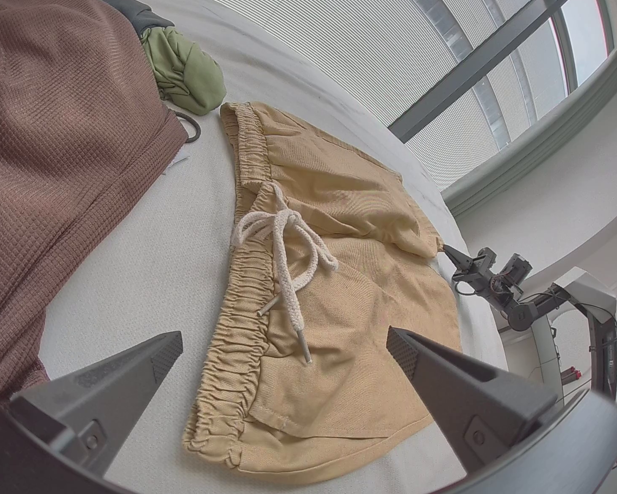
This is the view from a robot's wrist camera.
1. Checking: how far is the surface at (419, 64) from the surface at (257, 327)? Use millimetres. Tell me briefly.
The surface at (419, 64) and the surface at (257, 327) are 1557 mm apart.
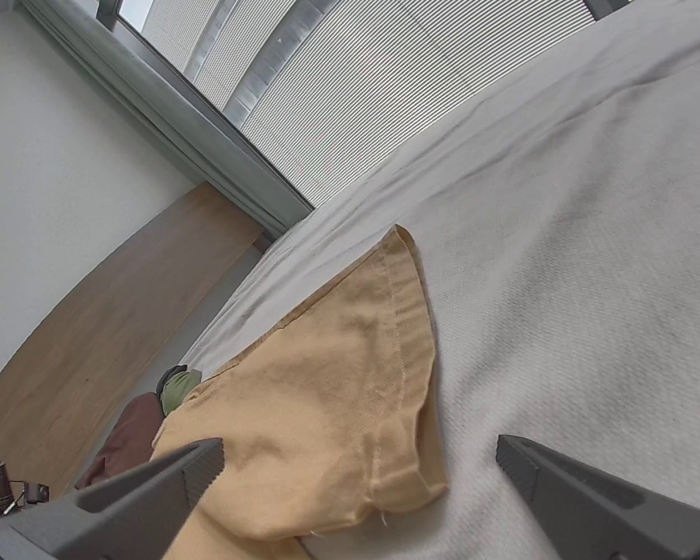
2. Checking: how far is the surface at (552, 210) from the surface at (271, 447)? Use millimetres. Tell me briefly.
The surface at (552, 210) and the surface at (271, 447) are 222 mm apart.
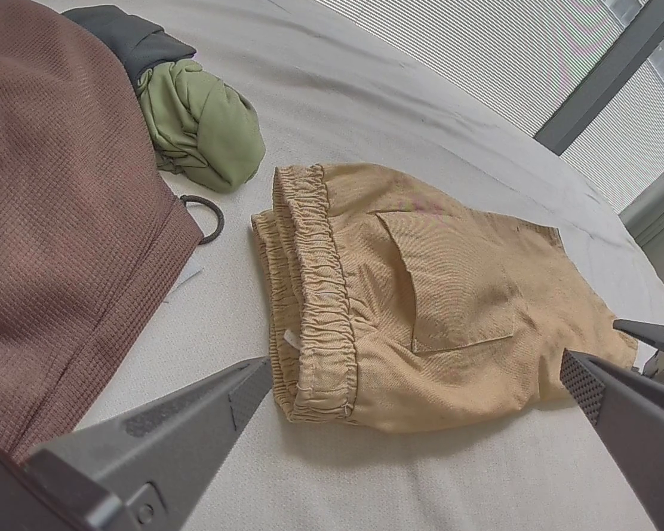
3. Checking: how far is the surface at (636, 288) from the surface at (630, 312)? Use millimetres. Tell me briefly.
The surface at (636, 288) and the surface at (630, 312) are 196 mm apart.
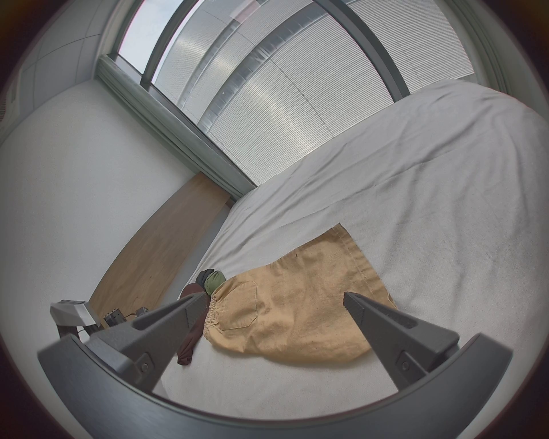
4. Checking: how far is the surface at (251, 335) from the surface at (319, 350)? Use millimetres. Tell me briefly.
The surface at (251, 335) and the surface at (319, 350) are 152 mm apart.
